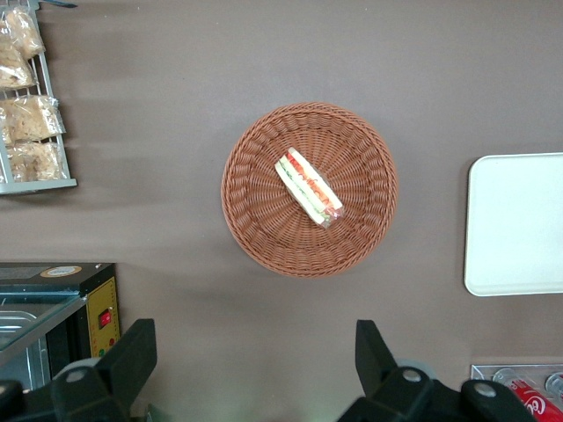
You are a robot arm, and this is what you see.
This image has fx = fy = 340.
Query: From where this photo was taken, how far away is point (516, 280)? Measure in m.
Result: 0.647m
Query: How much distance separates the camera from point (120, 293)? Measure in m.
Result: 0.654m
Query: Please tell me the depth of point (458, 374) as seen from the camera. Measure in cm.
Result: 68.0cm
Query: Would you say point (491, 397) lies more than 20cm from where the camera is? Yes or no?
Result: no
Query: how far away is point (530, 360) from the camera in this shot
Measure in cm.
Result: 67.5cm
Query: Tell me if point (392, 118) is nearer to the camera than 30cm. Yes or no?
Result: no
